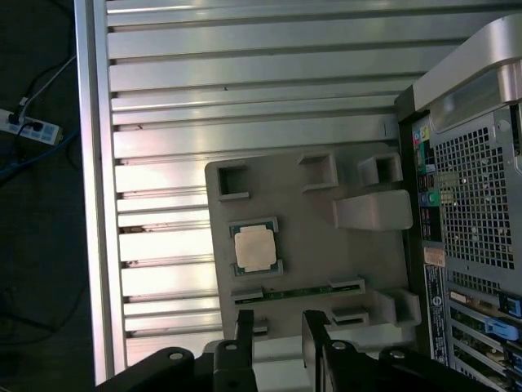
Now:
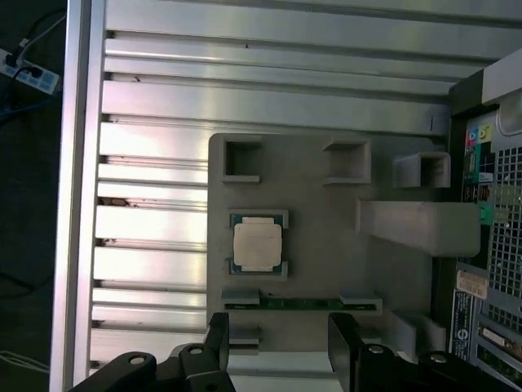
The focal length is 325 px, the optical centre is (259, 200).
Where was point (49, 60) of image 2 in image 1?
[48, 113]
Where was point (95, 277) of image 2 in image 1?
[124, 294]
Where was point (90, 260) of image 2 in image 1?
[118, 281]
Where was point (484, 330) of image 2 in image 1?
[451, 293]
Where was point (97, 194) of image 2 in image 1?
[118, 225]
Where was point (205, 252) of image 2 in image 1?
[213, 261]
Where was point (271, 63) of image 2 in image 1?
[246, 99]
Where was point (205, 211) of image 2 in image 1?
[208, 227]
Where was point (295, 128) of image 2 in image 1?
[274, 149]
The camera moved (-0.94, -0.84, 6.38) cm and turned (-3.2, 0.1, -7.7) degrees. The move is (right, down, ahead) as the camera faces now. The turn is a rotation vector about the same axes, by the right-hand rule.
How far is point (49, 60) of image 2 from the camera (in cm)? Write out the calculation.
In image 1: (48, 113)
Lens distortion: small
Without the rotation = (48, 113) rotated by (3.2, -0.1, 7.7) degrees = (58, 65)
Parallax in x = 58 − 49 = 9 px, too small to triangulate
Depth by eye ≈ 110.3 cm
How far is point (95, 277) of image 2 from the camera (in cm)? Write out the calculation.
In image 1: (124, 294)
Lens distortion: small
Without the rotation = (124, 294) rotated by (3.2, -0.1, 7.7) degrees = (115, 256)
Parallax in y = 256 − 277 = -21 px
Pixels from centre = 256 − 200 = 56 px
Depth = (focal length × move down − pixels from centre × move ahead) ÷ parallax = (325 × (-0.84) − 56 × 6.38) ÷ (-21) = (-273 − 357.28) ÷ (-21) = -630.28 ÷ (-21) = 30.0 cm
